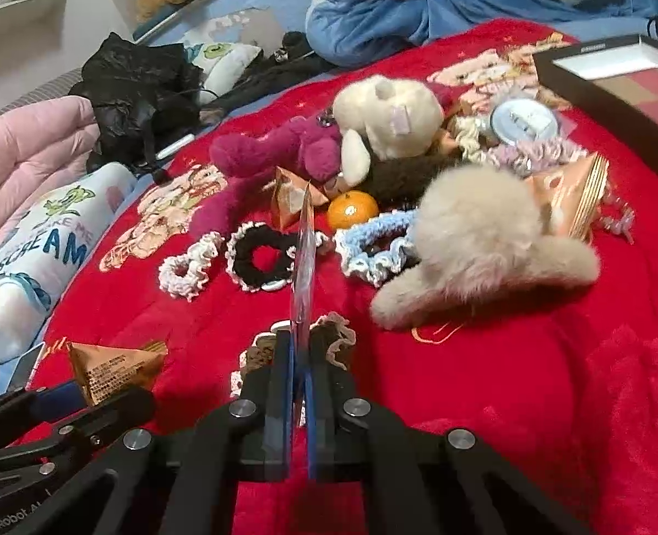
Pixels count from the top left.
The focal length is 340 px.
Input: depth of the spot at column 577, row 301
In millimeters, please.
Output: Somewhere near 134 millimeters.
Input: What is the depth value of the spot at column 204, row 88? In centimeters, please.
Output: The spot at column 204, row 88 sits about 102.3 centimeters away.
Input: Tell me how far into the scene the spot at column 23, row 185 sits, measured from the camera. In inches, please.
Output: Approximately 27.4 inches.
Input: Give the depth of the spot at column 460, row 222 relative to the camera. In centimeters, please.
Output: Close to 12.6 centimeters.
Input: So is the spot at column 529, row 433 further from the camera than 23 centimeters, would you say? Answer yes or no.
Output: No
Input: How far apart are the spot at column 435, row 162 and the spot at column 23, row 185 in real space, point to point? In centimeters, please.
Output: Around 111.3 centimeters, point to point.
